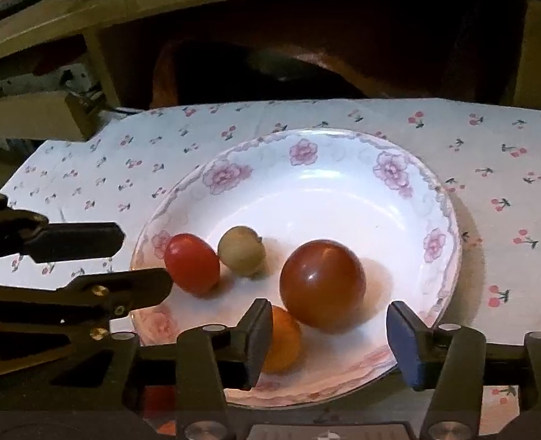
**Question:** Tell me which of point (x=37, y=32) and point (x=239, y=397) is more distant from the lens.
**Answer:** Point (x=37, y=32)

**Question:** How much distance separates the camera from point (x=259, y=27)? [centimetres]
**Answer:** ~39 centimetres

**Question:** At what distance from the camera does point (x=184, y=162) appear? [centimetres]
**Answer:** ~34 centimetres

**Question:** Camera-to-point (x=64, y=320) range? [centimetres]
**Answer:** ~13 centimetres

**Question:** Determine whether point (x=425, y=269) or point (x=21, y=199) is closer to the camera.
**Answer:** Point (x=425, y=269)

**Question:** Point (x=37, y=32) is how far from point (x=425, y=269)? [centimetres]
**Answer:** ~41 centimetres

